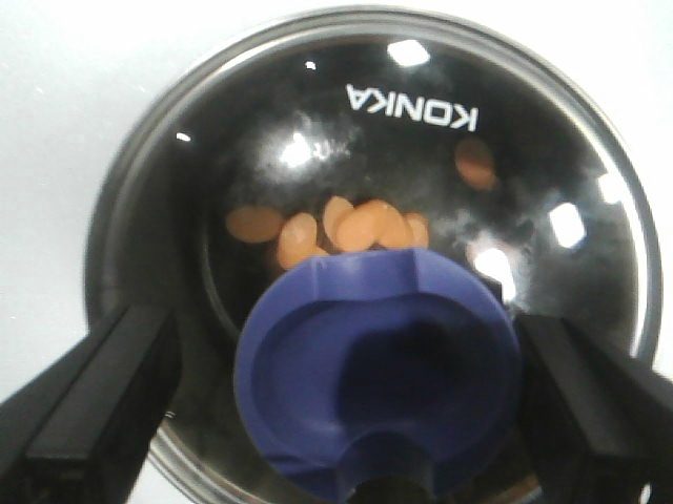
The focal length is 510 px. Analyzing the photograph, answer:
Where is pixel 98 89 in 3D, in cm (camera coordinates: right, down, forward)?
(-11.1, -6.4, 24.1)

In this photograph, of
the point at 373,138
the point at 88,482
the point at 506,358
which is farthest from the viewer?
the point at 373,138

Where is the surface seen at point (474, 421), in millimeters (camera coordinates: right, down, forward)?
(27, 39, 104)

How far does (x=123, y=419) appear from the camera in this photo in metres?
0.069

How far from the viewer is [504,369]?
10.4cm

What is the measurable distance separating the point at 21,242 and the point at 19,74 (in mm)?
79

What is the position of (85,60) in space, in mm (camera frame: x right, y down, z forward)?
(-115, -77, 238)

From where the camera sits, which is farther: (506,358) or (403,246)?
(403,246)

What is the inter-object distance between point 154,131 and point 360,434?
0.123 meters

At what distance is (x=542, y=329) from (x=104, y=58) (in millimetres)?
221

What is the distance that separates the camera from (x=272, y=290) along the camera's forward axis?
102 millimetres

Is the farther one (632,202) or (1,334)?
(1,334)

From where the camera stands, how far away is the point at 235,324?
23.0cm

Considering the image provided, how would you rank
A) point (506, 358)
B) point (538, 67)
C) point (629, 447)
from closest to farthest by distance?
point (629, 447), point (506, 358), point (538, 67)

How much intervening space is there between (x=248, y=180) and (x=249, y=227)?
2.3 centimetres

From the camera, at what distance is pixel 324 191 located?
24.4cm

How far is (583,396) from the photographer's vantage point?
0.302 ft

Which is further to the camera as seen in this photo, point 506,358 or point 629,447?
point 506,358

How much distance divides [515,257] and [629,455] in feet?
0.521

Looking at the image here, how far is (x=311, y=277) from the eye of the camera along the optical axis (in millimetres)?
102

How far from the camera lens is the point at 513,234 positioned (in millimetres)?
233

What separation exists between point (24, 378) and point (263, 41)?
0.212 m

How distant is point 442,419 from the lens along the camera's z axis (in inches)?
4.19
